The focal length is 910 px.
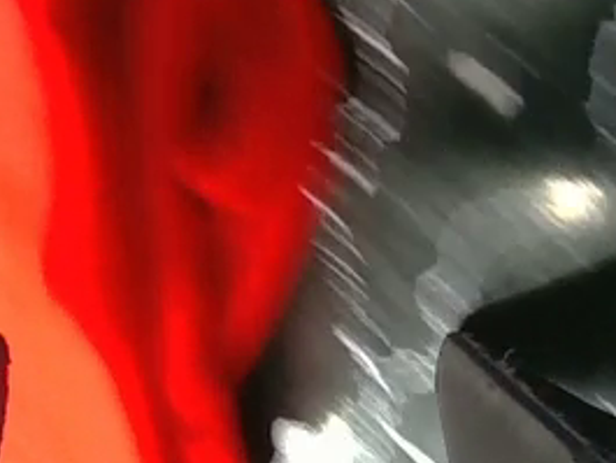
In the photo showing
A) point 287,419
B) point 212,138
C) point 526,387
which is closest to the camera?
point 526,387

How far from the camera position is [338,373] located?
0.576ft

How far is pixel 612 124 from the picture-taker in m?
0.119

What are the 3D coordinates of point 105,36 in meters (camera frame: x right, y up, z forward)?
(-0.032, 0.030, 0.140)

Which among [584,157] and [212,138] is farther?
[212,138]

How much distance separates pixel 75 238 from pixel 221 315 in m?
0.032

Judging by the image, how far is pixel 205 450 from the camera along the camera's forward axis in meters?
0.186

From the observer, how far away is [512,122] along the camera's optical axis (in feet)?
0.419

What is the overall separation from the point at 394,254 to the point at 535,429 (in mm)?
51

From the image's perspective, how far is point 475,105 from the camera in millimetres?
130

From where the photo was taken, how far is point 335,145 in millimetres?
150

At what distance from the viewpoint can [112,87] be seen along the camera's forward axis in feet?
0.470

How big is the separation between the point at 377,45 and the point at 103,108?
4.4 centimetres

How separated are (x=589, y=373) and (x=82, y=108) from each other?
0.088m

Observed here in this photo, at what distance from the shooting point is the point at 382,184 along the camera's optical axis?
0.484ft

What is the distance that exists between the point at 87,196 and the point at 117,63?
0.023 m

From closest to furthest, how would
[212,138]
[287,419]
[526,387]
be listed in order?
[526,387] < [212,138] < [287,419]

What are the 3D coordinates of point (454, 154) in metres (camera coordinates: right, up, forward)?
(0.021, 0.011, 0.136)

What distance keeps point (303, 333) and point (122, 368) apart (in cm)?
3.5

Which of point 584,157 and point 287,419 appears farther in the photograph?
point 287,419

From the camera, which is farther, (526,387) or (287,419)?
(287,419)

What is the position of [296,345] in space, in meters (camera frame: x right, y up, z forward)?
(-0.003, -0.022, 0.179)

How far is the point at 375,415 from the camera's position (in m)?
0.174
